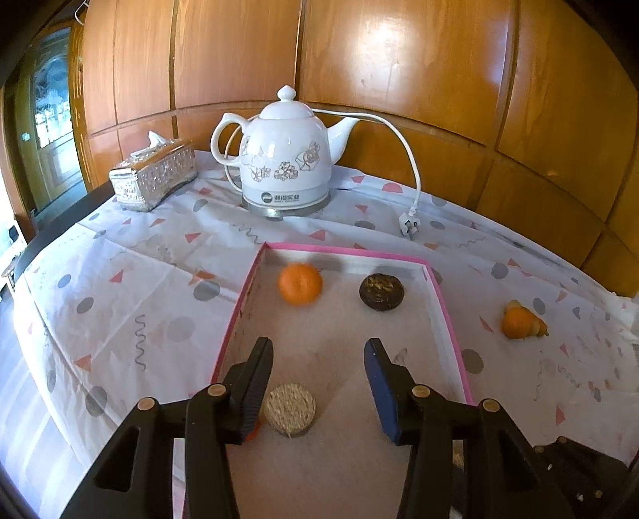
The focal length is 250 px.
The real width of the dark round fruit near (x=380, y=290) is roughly 4cm.
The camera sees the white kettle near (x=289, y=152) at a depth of 30cm.
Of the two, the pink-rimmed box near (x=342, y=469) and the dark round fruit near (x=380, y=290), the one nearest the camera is the pink-rimmed box.
